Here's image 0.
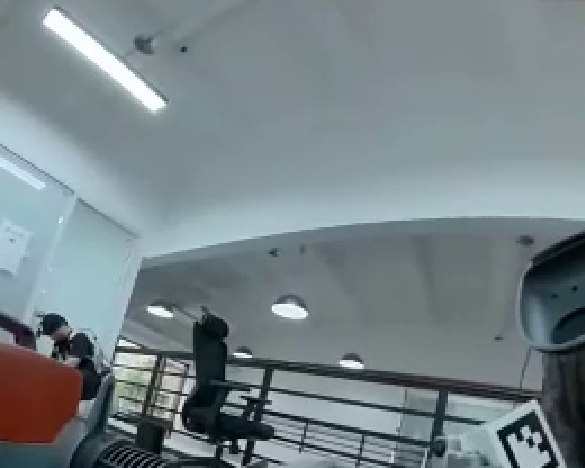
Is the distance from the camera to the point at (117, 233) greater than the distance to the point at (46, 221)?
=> yes
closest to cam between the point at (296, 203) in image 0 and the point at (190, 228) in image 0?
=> The point at (296, 203) in image 0 is the nearer one.
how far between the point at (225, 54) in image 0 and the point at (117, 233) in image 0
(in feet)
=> About 7.7 ft.
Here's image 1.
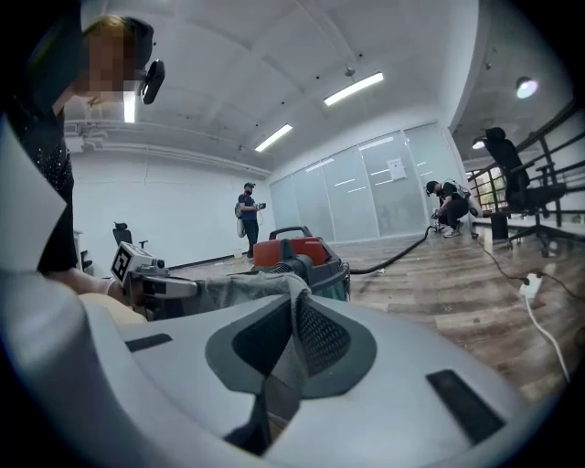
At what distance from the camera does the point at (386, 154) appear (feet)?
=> The camera is 8.8 ft from the point at (386, 154).
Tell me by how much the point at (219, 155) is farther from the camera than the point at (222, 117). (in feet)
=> About 2.9 ft further away.
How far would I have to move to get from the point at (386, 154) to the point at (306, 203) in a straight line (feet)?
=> approx 8.5 ft
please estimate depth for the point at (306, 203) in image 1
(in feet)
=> The depth is 14.0 ft.
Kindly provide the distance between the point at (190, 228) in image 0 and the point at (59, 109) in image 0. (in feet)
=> 6.9 ft
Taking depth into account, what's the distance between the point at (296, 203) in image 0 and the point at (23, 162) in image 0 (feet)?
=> 9.3 ft or so.
